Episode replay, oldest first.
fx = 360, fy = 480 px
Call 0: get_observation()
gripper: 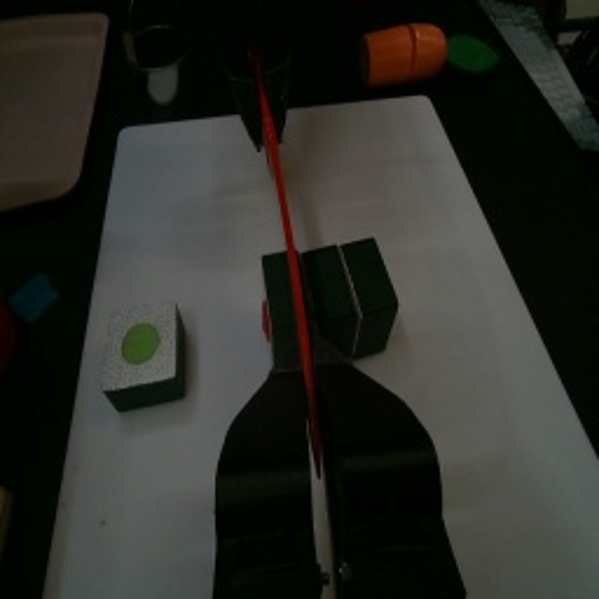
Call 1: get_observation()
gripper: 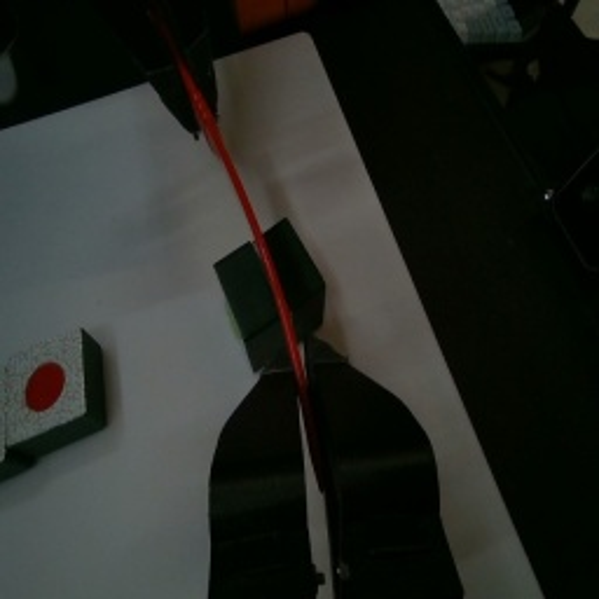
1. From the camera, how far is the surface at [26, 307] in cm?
18.1 cm.
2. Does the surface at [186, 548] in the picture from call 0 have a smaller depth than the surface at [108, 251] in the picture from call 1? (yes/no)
Yes.
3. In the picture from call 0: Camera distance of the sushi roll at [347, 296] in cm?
17.3 cm.
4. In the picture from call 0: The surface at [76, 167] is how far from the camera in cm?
25.4 cm.
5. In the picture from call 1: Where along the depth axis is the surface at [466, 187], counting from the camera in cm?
19.6 cm.
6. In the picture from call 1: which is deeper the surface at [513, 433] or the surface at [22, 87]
The surface at [22, 87].
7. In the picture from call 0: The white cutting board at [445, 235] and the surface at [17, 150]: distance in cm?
31.4 cm.
